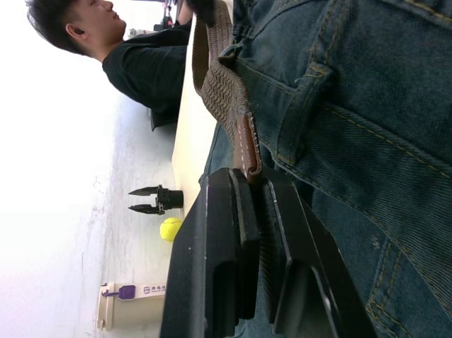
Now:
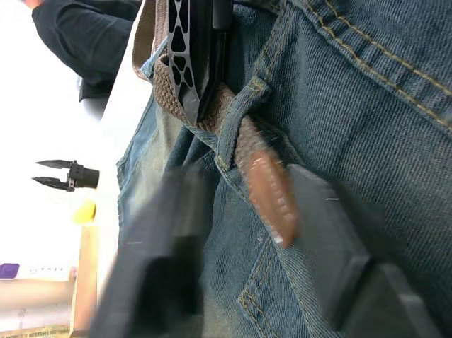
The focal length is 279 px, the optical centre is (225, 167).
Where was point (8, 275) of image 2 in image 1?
[128, 296]
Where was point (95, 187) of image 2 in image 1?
[181, 206]
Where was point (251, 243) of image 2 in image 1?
[367, 249]
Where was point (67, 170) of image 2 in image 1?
[155, 195]
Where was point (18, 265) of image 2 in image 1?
[133, 286]
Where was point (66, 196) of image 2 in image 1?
[159, 220]
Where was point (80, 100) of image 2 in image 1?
[153, 129]
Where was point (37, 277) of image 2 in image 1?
[150, 296]
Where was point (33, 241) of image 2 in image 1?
[140, 263]
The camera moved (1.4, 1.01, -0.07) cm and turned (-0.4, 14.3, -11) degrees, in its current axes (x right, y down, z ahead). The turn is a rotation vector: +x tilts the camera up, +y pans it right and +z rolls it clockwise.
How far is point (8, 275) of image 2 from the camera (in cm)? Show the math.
In image 1: (128, 296)
Lens distortion: small
Without the rotation = (128, 296) rotated by (0.4, -14.3, 11) degrees = (14, 281)
Disparity in x = 14 − 8 = 6 px, too small to triangulate
Depth ≈ 49.7 cm
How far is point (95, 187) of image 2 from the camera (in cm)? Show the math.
In image 1: (181, 206)
Lens distortion: small
Without the rotation = (181, 206) rotated by (0.4, -14.3, 11) degrees = (98, 190)
Disparity in x = 98 − 95 = 3 px, too small to triangulate
Depth ≈ 73.1 cm
